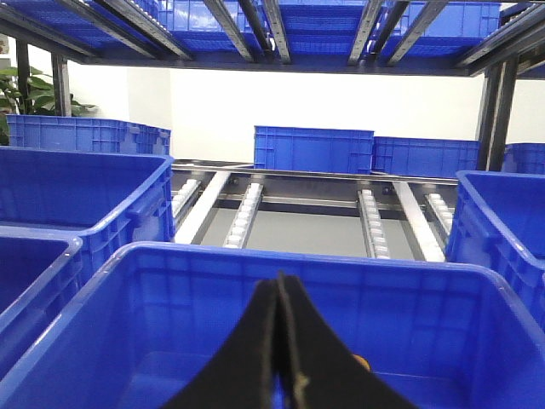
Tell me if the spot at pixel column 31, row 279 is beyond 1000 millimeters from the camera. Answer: no
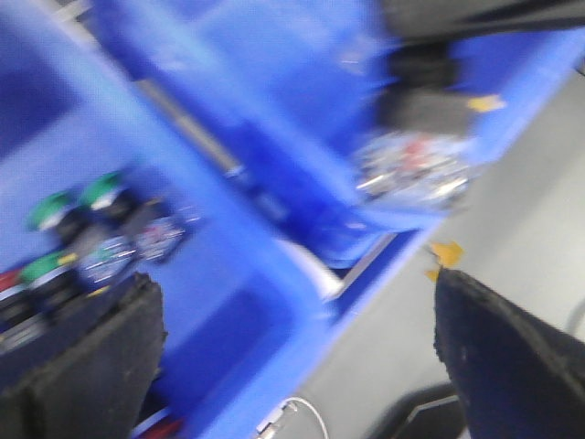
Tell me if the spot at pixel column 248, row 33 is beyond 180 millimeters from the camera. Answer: yes
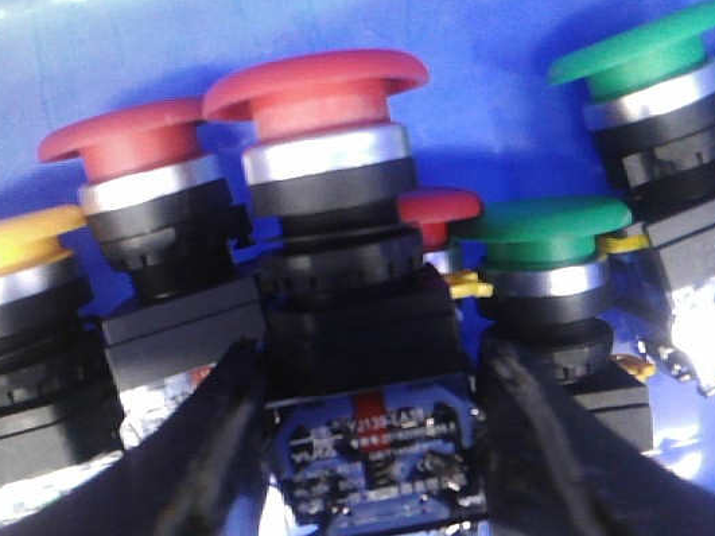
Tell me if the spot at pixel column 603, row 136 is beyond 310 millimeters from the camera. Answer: no
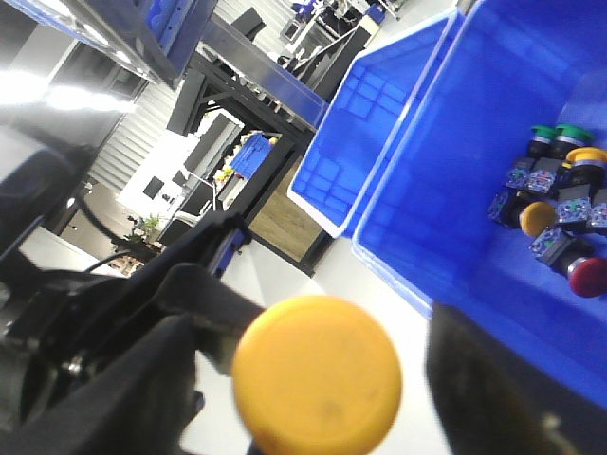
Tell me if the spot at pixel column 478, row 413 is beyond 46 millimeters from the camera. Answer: yes
